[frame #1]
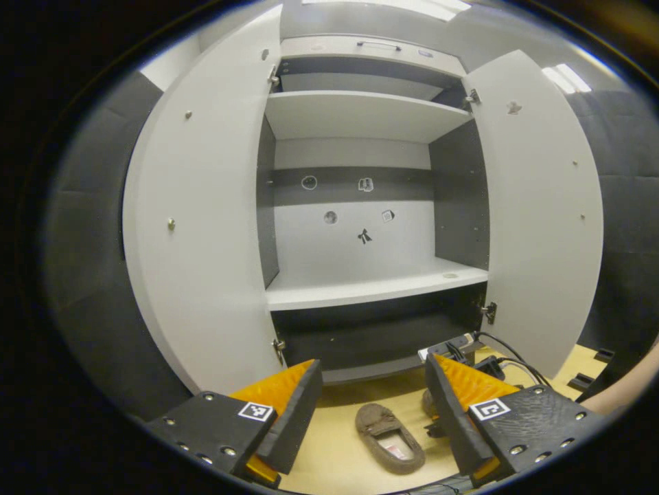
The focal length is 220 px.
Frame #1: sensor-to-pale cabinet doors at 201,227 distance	18.7cm
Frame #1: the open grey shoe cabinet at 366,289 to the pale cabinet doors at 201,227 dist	34.9cm
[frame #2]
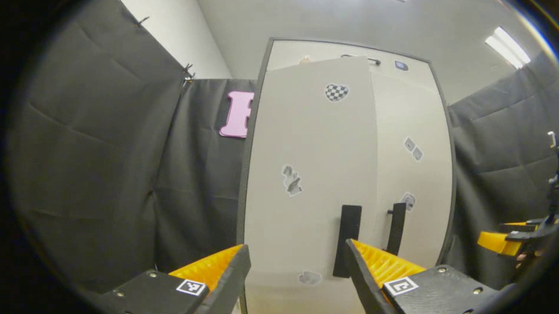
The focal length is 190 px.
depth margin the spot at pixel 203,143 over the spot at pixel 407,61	78.5cm
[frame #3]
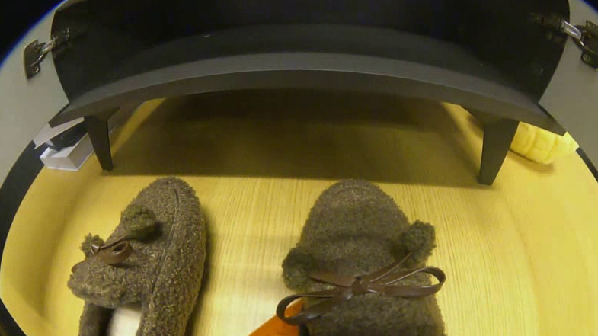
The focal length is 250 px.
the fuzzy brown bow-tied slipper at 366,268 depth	10.1cm
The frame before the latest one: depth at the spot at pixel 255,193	45.9cm
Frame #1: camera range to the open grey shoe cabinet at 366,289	44.6cm
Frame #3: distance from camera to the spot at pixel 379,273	9.6cm
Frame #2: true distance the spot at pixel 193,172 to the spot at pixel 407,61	136.9cm
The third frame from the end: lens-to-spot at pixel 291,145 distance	62.8cm
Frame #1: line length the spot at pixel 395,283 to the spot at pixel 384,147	49.5cm
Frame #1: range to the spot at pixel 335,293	44.1cm
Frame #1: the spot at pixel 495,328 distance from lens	39.5cm
